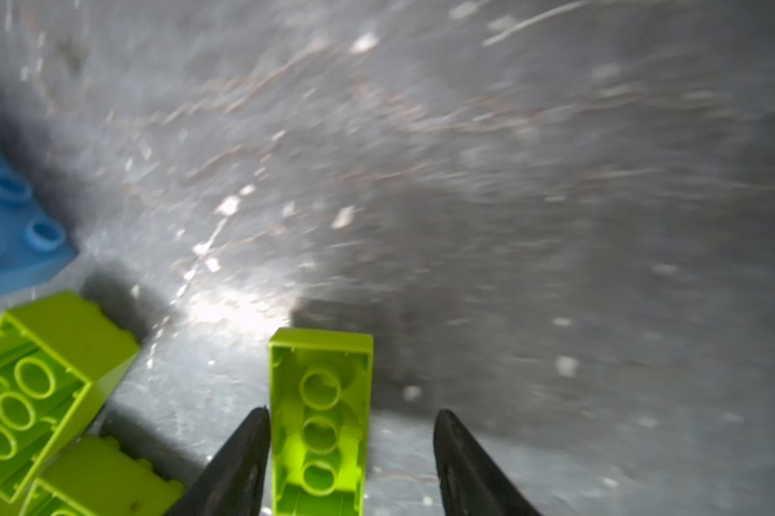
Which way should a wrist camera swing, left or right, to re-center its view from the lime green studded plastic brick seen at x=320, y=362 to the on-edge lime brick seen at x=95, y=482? Left.
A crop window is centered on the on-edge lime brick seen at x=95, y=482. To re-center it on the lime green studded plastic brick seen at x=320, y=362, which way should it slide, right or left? Right.
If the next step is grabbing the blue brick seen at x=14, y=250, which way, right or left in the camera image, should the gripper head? Left.
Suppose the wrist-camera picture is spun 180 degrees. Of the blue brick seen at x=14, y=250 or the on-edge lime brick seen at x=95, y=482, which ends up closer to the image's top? The on-edge lime brick.
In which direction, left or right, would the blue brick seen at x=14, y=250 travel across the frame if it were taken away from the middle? Left.
